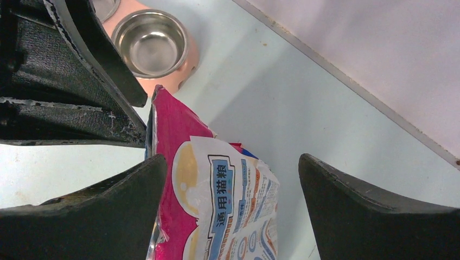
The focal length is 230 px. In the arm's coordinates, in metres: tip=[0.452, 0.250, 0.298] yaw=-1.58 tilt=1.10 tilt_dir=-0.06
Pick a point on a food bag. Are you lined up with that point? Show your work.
Food bag: pixel (216, 219)
Where the gripper would land, going straight down: (225, 164)
Offset right in the picture ≈ -0.008 m
Offset up in the picture ≈ -0.043 m
Picture right, in the arm's axes = (cos(yaw), sin(yaw)) = (cos(-1.58), sin(-1.58)) = (-0.009, -1.000)
Picture up, in the arm's axes = (-sin(yaw), cos(yaw)) = (1.000, -0.009)
Move = offset right × picture right + offset up × picture up = -0.008 × (-0.009, -1.000) + (-0.043) × (1.000, -0.009) = (-0.043, 0.008) m
Target = tip + move = (0.452, 0.250) + (-0.043, 0.008) = (0.409, 0.258) m
Length of the move = √((-0.043)² + 0.008²) = 0.044 m
Lined up (within 0.02 m)? 0.044 ≥ 0.02, so no
